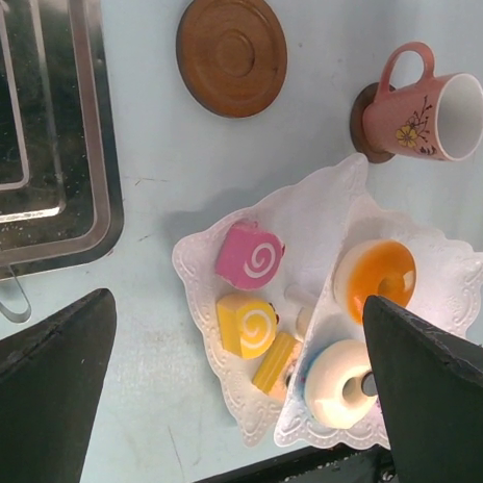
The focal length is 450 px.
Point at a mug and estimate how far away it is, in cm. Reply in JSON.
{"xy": [425, 118], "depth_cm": 41.3}
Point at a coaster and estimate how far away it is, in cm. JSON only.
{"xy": [231, 52], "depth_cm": 39.7}
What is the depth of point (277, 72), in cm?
42.0
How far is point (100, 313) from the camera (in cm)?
13.5
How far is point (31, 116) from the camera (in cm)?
32.6
